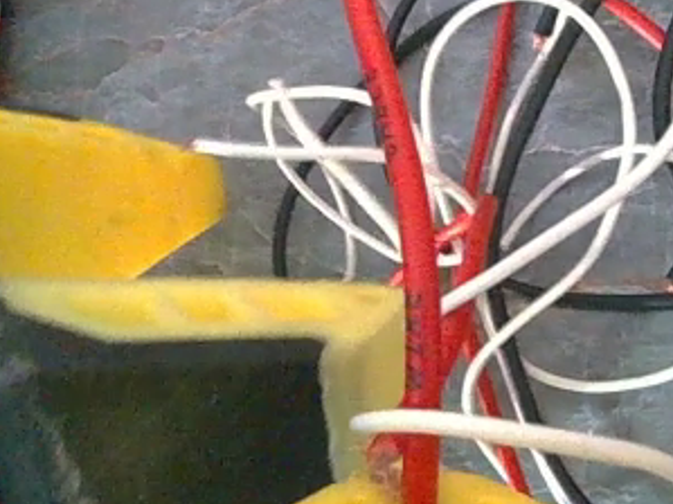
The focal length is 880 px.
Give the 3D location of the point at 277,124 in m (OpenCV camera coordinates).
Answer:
(-0.014, -0.032, 0.222)

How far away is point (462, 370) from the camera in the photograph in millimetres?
183

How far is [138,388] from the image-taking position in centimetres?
9.1

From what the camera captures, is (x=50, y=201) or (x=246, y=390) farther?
(x=50, y=201)

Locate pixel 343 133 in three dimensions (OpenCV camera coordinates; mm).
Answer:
(2, -28, 210)

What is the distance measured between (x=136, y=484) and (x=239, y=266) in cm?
13.0

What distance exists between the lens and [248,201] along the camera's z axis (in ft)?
0.733

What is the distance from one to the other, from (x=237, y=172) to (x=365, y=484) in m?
0.148

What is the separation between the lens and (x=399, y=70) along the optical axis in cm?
20.3

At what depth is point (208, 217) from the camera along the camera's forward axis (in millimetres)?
211

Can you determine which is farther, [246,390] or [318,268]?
[318,268]

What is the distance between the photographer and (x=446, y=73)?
0.197 metres

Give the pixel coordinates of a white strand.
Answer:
(602, 448)

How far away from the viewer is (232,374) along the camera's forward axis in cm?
9.7

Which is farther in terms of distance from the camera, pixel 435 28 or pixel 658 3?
pixel 435 28

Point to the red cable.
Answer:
[388,86]

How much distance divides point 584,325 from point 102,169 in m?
0.107

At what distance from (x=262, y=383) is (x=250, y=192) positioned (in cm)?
12.9

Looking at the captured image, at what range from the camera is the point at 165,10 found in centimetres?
25.2
